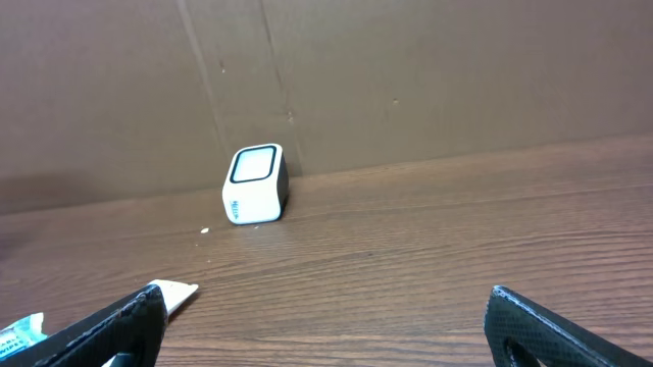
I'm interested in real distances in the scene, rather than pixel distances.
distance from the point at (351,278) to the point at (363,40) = 39.1cm
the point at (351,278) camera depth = 37.4cm
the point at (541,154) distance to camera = 55.4cm
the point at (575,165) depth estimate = 50.1cm
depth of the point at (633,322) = 26.5cm
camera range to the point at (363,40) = 55.1cm
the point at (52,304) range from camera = 43.8cm
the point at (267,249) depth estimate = 45.9cm
